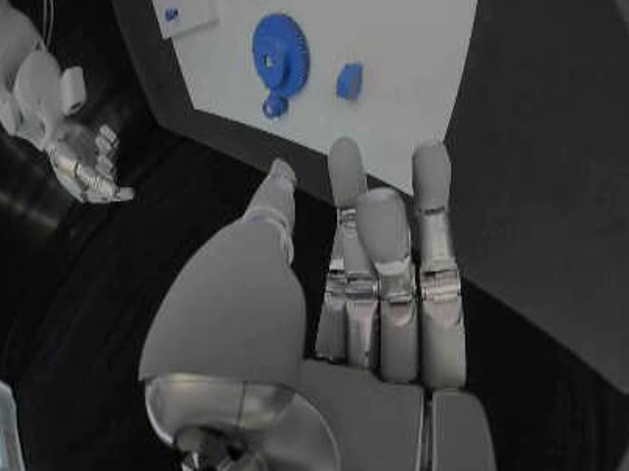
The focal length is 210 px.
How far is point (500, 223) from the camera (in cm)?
13.6
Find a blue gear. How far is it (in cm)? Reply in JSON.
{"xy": [280, 52], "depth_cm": 14.4}
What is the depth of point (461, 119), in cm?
11.8
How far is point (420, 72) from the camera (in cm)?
11.5
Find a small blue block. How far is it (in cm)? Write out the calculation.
Position in the image: (350, 81)
Edges: (349, 64), (349, 100)
Span in the image = 100 - 64 = 36 px
Real span ≈ 2.2 cm
Depth = focal length × real span / span in the image = 210 × 2.2 / 36 = 12.8 cm
